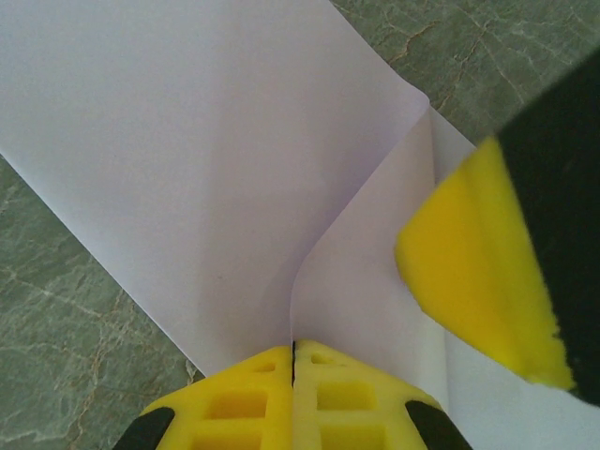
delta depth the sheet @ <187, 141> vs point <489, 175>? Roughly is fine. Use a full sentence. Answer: How much farther the sheet @ <187, 141> is than point <489, 175> from the camera: 2 inches.
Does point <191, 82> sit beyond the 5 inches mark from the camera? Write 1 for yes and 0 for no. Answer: 0
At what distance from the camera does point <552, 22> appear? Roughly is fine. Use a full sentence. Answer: The depth of point <552, 22> is 5 inches.
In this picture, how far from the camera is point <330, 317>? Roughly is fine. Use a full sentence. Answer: Measured from the camera, point <330, 317> is 4 inches away.
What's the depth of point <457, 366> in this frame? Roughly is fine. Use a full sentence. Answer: Relative to the camera, point <457, 366> sits at a depth of 4 inches.
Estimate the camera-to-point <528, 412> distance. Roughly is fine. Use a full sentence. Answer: The z-distance from the camera to point <528, 412> is 4 inches.
